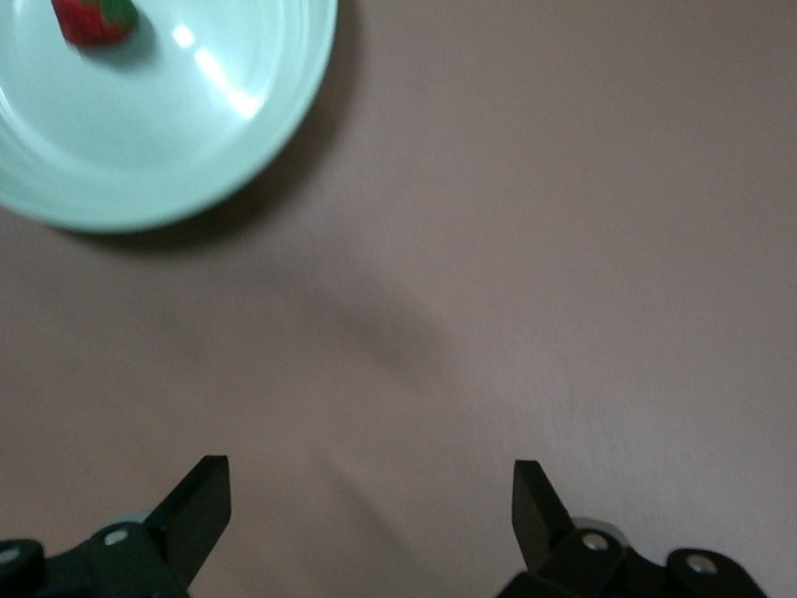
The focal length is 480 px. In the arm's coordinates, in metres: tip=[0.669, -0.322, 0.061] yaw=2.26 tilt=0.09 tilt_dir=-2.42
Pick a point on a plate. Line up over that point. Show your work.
Plate: pixel (162, 136)
Spot straight below the gripper: (381, 436)
Error right in the picture: about -0.098 m
Error up in the picture: about 0.142 m
Picture right, in the arm's axes = (cos(yaw), sin(yaw)) = (cos(2.26), sin(2.26)) = (-0.636, 0.772)
Picture up, in the arm's axes = (-sin(yaw), cos(yaw)) = (-0.772, -0.636)
Move = error right * picture right + error up * picture up = -0.098 * (-0.636, 0.772) + 0.142 * (-0.772, -0.636) = (-0.047, -0.166) m
Goal = tip + move = (0.669, -0.322) + (-0.047, -0.166) = (0.622, -0.488) m
Length of the move = sqrt((-0.047)^2 + (-0.166)^2) = 0.173 m
Lined up before moving (within 0.02 m)? 0.173 >= 0.02, so no
